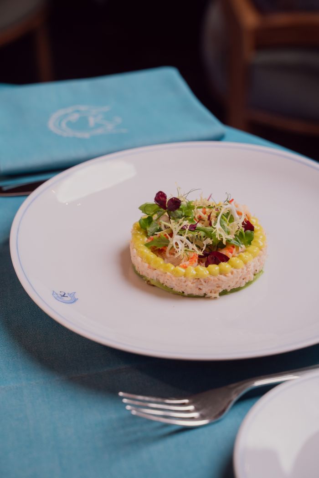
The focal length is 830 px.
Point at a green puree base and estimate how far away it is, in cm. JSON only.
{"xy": [191, 295], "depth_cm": 60.7}
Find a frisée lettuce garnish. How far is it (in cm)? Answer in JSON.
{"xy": [196, 227], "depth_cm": 63.3}
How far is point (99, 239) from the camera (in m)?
0.669
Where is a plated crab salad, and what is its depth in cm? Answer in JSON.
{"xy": [197, 245], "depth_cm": 63.8}
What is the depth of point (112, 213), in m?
0.706
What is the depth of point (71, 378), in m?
0.556
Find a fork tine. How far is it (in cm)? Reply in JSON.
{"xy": [171, 419], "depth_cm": 51.0}
